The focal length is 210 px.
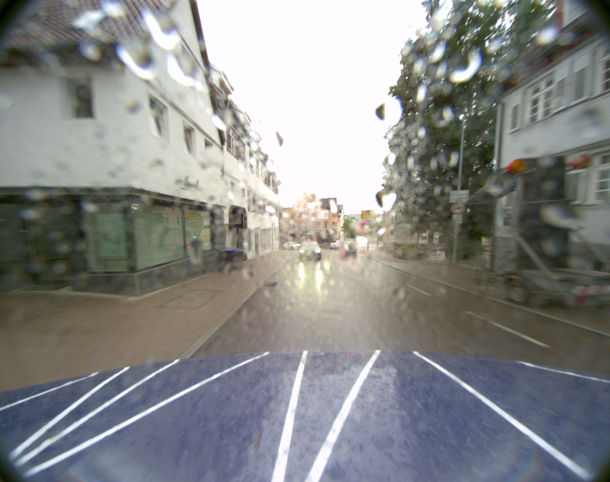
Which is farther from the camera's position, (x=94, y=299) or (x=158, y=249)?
(x=158, y=249)

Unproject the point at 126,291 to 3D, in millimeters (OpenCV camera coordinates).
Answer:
(-4419, 1182, 5256)

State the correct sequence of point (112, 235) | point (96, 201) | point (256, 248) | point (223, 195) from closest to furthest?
point (96, 201) → point (112, 235) → point (223, 195) → point (256, 248)

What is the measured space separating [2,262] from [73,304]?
6.20m

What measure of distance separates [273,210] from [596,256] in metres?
24.9

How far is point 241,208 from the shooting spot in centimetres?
1382

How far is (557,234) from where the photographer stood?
514 cm

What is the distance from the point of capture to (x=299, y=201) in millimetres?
56961

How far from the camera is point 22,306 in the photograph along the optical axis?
4.72 metres

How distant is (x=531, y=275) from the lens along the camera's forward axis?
5.26 metres

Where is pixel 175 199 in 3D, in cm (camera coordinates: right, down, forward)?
(-423, -141, 694)

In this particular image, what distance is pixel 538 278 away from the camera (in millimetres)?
4921

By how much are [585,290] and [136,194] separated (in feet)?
34.0

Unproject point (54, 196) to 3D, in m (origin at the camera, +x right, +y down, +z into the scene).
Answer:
(-5.59, -1.04, 4.75)

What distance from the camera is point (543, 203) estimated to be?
506 centimetres

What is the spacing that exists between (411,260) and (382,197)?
5463 millimetres

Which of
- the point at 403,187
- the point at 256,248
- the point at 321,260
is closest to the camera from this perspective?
the point at 403,187

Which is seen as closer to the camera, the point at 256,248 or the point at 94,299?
the point at 94,299

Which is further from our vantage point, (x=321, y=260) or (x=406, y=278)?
(x=321, y=260)

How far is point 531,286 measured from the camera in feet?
16.2

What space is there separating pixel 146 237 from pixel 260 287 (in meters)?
3.72

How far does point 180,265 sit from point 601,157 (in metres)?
12.7

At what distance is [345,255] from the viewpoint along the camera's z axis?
22.6 metres
